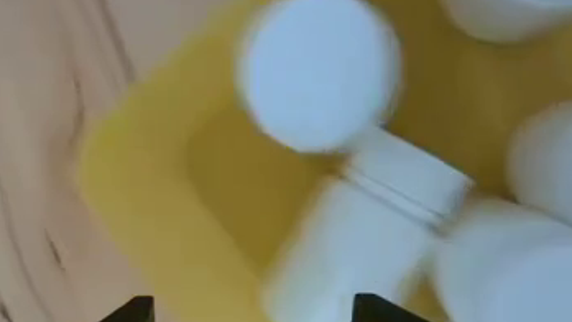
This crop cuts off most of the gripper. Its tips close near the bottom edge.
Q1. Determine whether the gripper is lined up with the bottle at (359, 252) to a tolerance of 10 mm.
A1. No

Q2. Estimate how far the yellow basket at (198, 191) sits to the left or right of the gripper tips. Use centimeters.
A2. 1.6 cm left

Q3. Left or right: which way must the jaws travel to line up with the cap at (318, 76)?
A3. Right

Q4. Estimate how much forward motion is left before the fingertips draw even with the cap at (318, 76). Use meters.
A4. 0.032 m

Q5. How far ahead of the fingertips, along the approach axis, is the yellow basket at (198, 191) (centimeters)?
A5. 10.6 cm

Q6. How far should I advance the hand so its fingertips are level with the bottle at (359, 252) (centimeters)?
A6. 5.2 cm

